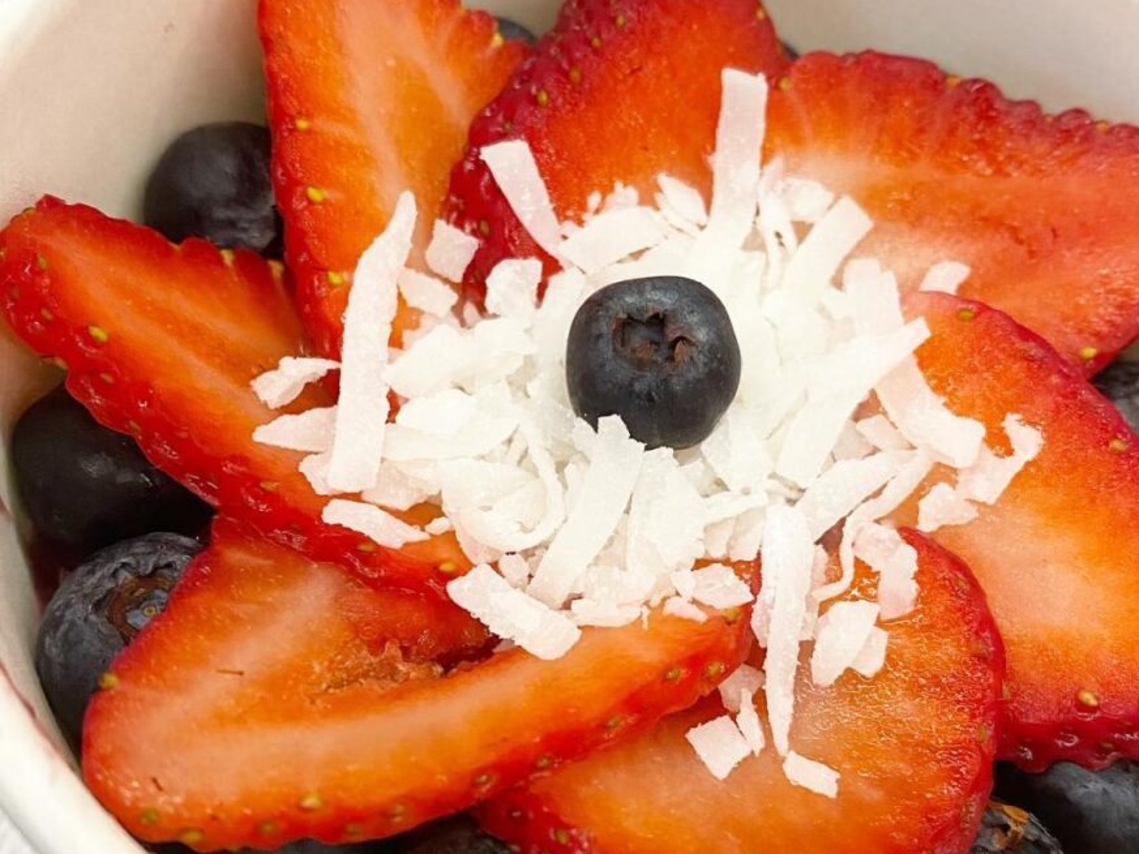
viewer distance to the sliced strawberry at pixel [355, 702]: 156 millimeters
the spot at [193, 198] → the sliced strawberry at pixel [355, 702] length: 49 millimeters
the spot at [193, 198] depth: 182 millimeters
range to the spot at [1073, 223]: 187 millimeters
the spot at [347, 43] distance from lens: 181 millimeters
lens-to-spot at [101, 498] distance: 170 millimeters
